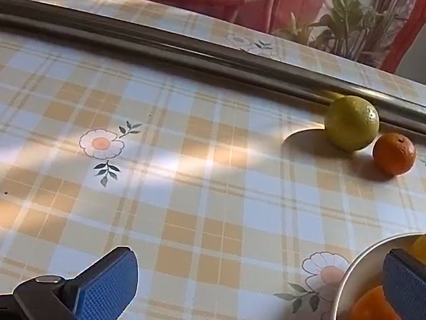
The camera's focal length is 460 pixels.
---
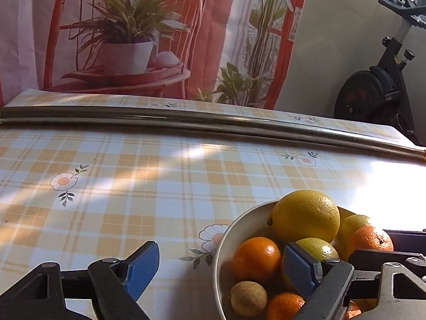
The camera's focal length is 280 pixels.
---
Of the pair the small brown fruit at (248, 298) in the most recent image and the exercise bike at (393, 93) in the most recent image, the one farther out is the exercise bike.
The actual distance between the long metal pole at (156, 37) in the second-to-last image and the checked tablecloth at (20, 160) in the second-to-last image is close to 17.8cm.
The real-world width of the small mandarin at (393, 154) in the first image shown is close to 3.9cm.
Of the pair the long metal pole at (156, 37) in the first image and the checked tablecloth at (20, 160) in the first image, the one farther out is the long metal pole.
